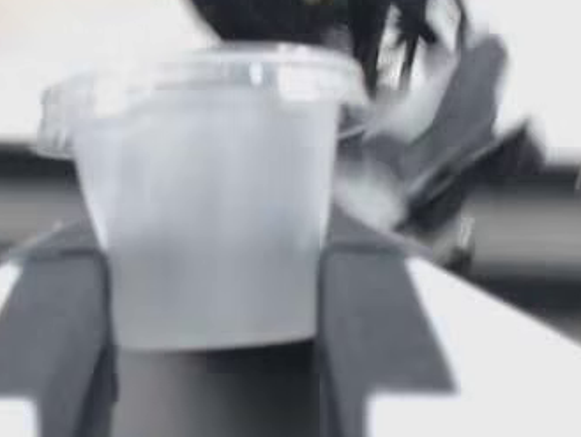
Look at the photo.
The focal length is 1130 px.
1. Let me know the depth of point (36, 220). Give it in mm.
734
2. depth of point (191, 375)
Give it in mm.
551
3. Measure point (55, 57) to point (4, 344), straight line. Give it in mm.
786
